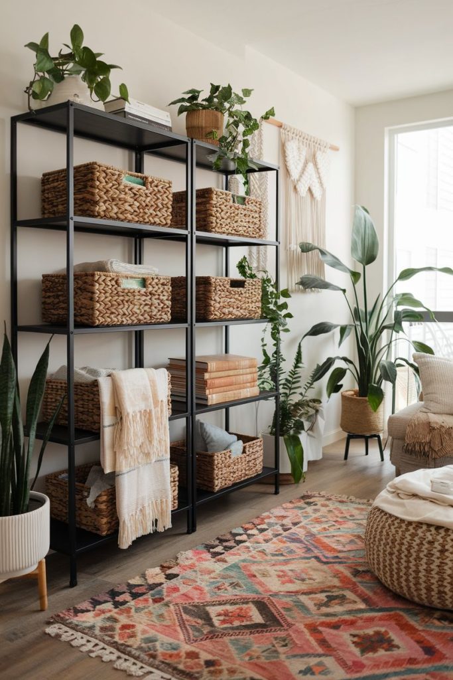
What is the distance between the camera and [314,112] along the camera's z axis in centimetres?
450

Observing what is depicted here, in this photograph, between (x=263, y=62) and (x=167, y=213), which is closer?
(x=167, y=213)

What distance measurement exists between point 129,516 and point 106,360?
762mm

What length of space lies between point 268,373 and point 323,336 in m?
0.75

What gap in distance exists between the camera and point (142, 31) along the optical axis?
3.10 m

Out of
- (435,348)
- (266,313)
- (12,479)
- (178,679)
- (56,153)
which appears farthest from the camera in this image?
(435,348)

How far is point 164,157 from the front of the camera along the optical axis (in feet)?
10.6

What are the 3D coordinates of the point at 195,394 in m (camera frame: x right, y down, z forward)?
(-0.15, 0.26, 3.03)

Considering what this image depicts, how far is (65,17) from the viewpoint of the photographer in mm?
2711

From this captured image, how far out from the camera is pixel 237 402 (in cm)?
323

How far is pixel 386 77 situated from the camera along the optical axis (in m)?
4.35

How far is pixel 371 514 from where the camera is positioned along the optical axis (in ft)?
8.08

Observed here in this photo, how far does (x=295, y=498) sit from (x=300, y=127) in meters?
2.49

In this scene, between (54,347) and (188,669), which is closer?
(188,669)

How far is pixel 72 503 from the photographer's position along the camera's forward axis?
2406mm

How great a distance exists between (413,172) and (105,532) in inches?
146

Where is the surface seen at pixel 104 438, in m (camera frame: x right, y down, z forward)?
(-0.47, 0.38, 2.44)

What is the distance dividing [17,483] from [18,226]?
3.34 feet

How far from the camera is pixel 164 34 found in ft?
10.6

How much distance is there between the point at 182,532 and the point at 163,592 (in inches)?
24.6

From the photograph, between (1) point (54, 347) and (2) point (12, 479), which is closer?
(2) point (12, 479)

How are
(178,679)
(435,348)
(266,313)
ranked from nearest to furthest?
(178,679), (266,313), (435,348)

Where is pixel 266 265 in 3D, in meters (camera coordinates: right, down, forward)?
(0.25, -0.47, 3.99)
